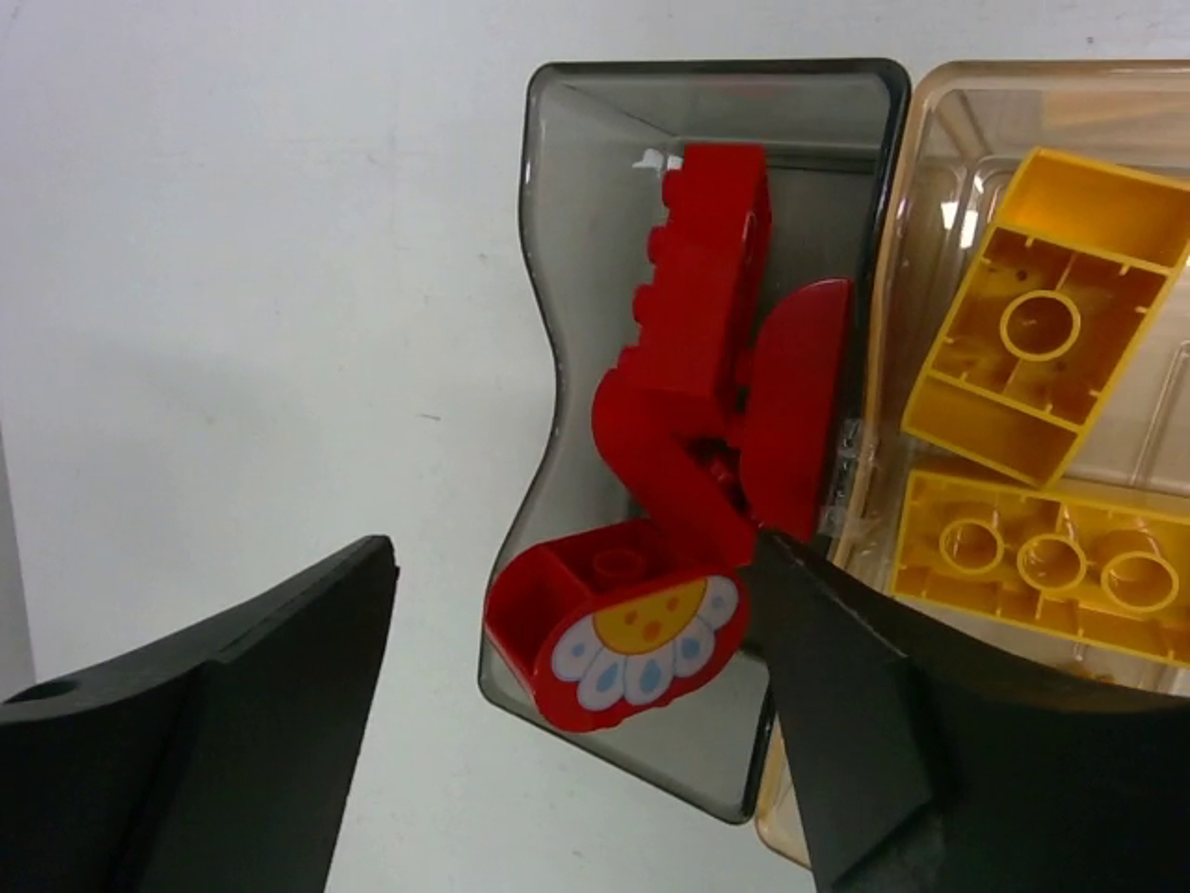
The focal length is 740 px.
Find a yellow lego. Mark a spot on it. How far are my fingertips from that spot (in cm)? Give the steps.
Where the fingertips would meet: pixel (572, 547), depth ≈ 14.9 cm
Yellow lego: pixel (1084, 246), depth ≈ 12.8 cm
Ahead = object depth − fingertip depth = 12.8 − 14.9 = -2.1 cm
Right of the fingertips ≈ 9.1 cm
Down from the fingertips ≈ -5.5 cm
Distance = √(ahead² + right² + down²) = √((-2.1)² + 9.1² + (-5.5)²) = 10.8 cm
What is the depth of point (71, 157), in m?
0.39
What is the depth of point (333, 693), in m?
0.12
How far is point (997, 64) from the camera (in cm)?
11.6
